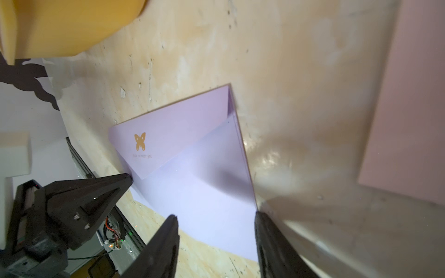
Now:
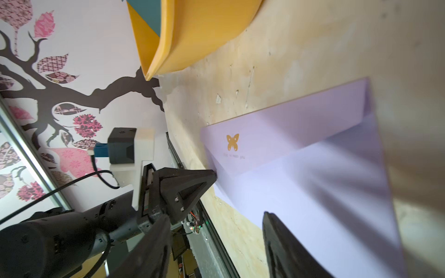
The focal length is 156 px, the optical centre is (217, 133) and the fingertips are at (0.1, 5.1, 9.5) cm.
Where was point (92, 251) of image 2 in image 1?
out of view
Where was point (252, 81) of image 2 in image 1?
[151, 74]
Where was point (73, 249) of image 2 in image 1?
out of view
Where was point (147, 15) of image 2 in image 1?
out of view
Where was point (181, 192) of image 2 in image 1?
[84, 207]
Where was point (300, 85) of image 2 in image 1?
[189, 80]
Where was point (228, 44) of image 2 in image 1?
[124, 31]
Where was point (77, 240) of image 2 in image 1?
out of view
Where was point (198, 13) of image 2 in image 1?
out of view
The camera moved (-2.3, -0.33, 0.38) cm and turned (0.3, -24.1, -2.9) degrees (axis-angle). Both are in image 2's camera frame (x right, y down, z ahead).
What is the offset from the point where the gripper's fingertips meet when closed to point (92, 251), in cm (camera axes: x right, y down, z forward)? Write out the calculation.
In image 1: out of view, so can't triangulate
Estimated depth ≈ 19.4 cm
Right of the camera ≈ -15.5 cm
Down from the camera ≈ 13.8 cm
From the fingertips = (right, down, depth) − fingertips = (-15.5, 13.8, 19.4) − (0.1, 5.1, 9.5) = (-15.6, 8.7, 9.9) cm
Between the fingers? no
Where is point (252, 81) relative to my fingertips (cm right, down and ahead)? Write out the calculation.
In image 1: (151, 74)
Lens distortion: small
With the camera's turn undone = (151, 74) rotated by (-0.3, 24.1, 2.9) degrees = (223, 78)
Parallax in x = 223 − 252 = -29 px
Pixels from centre = 223 − 217 = 6 px
Depth = (focal length × move right − pixels from centre × move ahead) ÷ parallax = (156 × (-2.3) − 6 × 0.38) ÷ (-29) = (-358.8 − 2.28) ÷ (-29) = -361.08 ÷ (-29) = 12.5 cm
Right of the camera ≈ 2.8 cm
Down from the camera ≈ -3.9 cm
From the fingertips = (right, down, depth) − fingertips = (2.8, -3.9, 12.5) − (0.1, 5.1, 9.5) = (2.7, -9.0, 3.0) cm
Between the fingers? no
